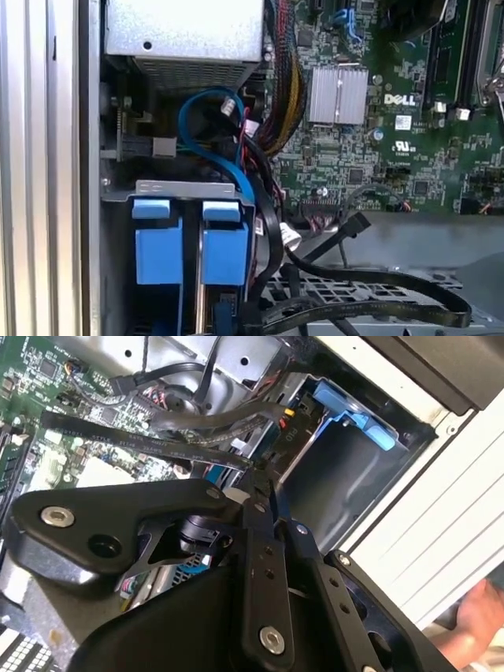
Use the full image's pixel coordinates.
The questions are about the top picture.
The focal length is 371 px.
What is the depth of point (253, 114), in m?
0.269
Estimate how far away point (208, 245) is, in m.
0.168
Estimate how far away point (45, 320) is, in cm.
33.1
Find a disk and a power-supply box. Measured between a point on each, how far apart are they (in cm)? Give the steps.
Disk: pixel (158, 242), depth ≈ 16.7 cm
Power-supply box: pixel (186, 12), depth ≈ 14.4 cm
Offset in the image plane ≈ 9.3 cm
Depth offset = 16.7 - 14.4 = 2.3 cm
Straight-line distance = sqrt(offset in the image plane^2 + depth offset^2) = sqrt(9.3^2 + 2.3^2) = 9.6 cm
